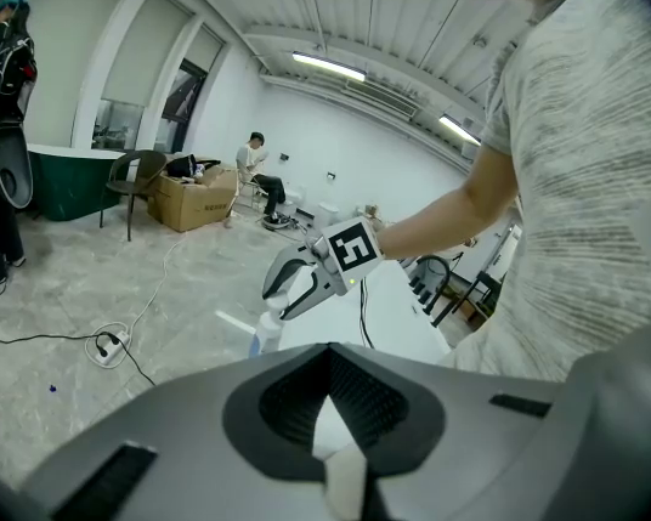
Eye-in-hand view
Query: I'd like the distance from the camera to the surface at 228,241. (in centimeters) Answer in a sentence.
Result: The z-distance from the camera to the surface at 228,241 is 183.4 cm.
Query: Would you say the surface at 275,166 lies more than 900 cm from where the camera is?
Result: no
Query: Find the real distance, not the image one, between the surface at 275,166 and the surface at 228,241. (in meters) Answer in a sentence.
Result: Between the surface at 275,166 and the surface at 228,241, the distance is 2.584 m.
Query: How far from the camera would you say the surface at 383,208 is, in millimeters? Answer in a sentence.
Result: In camera coordinates, the surface at 383,208 has a depth of 3672 mm.
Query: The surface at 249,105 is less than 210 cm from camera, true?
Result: no
